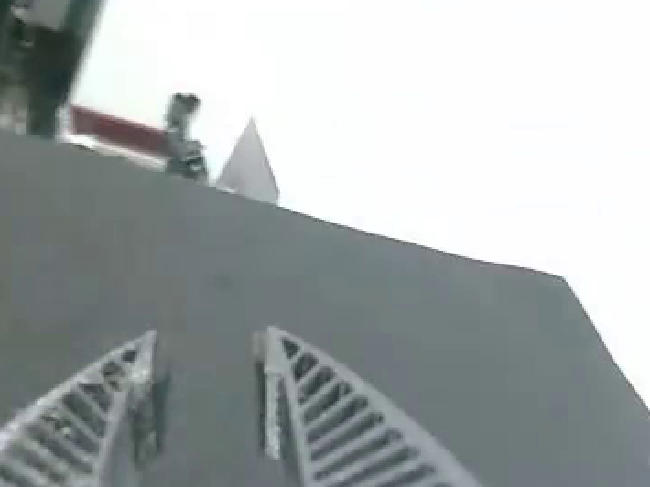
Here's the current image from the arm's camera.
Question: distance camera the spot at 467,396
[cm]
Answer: Maybe 50 cm.

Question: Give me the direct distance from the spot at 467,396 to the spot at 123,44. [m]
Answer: I get 1.43 m.

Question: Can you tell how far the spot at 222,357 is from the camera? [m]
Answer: I'd estimate 0.41 m.

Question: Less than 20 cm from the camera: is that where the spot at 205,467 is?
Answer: no

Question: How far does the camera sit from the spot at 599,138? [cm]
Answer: Estimated at 70 cm.

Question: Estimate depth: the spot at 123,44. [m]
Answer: 1.73 m or so.

